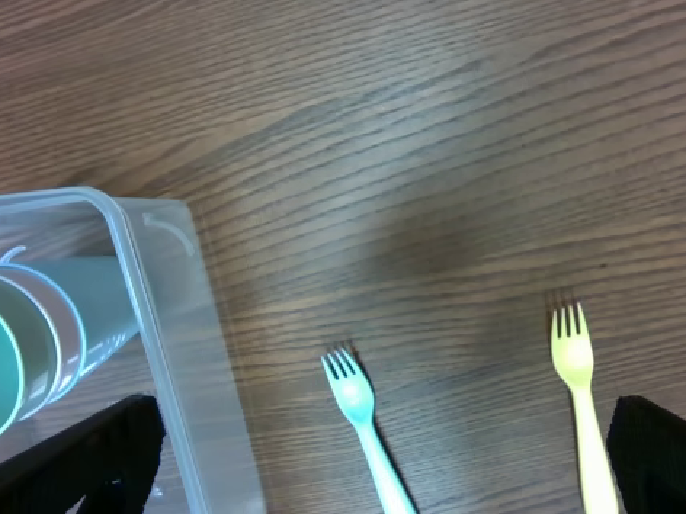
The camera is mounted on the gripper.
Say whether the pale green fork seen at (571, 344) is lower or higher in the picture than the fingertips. The pale green fork seen at (571, 344) is higher in the picture.
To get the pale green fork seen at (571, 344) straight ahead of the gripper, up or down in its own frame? Go down.
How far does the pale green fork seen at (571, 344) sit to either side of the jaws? My estimate is 12.3 cm right.
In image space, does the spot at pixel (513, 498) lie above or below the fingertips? The spot at pixel (513, 498) appears below the fingertips in the 2D image.
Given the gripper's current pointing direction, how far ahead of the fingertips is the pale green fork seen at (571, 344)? Roughly 17.9 cm ahead of the tips.
